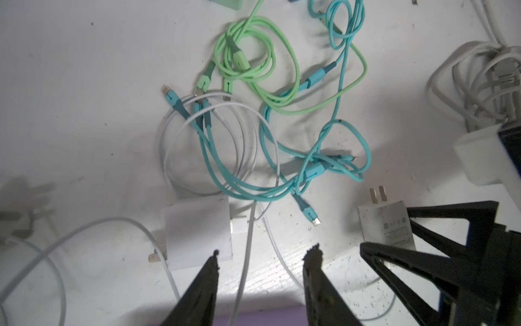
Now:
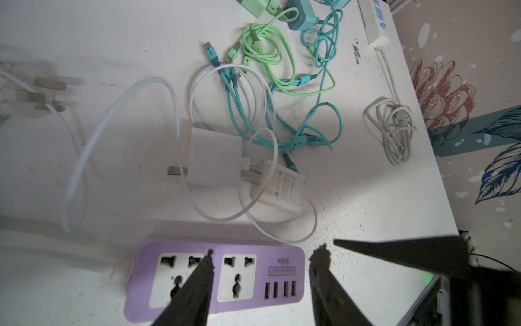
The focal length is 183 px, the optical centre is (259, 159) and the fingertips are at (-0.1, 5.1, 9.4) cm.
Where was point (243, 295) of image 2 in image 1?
out of view
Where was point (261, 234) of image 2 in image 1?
[275, 300]
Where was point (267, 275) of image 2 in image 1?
out of view
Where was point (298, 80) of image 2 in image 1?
[306, 82]
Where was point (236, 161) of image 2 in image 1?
[224, 229]
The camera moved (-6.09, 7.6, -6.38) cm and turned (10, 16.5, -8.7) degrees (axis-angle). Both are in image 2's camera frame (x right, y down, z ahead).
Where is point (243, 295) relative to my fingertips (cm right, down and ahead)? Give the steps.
In image 1: out of view, so can't triangulate
Depth ≈ 16.0 cm
Right of the camera ≈ -1.4 cm
Down from the camera ≈ 11.1 cm
Offset = (right, down, depth) − fingertips = (-1.4, 11.1, 16.0) − (-0.1, 5.1, 9.4) = (-1.3, 6.0, 6.6) cm
Would closing now pinch that exact spot? no
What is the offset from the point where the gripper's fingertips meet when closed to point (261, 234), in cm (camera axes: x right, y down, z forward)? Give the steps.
In image 1: (275, 300)
Lens distortion: small
Without the rotation = (275, 300) rotated by (-10, -16.5, 8.7) degrees = (190, 363)
Disparity in y = 363 − 234 = 129 px
Pixels from centre = 363 − 159 = 204 px
Depth = (focal length × move down − pixels from centre × move ahead) ÷ disparity = (183 × 7.6 − 204 × (-6.38)) ÷ 129 = (1390.8 − (-1301.52)) ÷ 129 = 2692.32 ÷ 129 = 20.9 cm
Right of the camera ≈ 0.3 cm
Down from the camera ≈ 8.0 cm
Offset = (right, down, depth) − fingertips = (0.3, 8.0, 20.9) − (-0.1, 5.1, 9.4) = (0.4, 2.9, 11.5) cm
Would closing now pinch that exact spot? no
